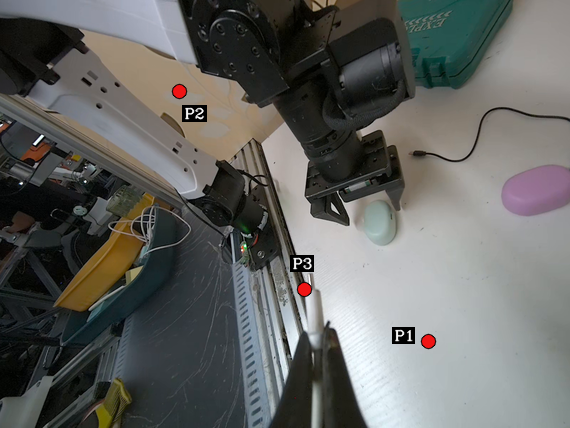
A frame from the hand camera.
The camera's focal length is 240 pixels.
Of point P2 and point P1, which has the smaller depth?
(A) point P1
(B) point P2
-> A
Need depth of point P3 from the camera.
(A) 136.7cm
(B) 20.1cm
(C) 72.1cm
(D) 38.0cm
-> D
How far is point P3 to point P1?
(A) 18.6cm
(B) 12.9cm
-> A
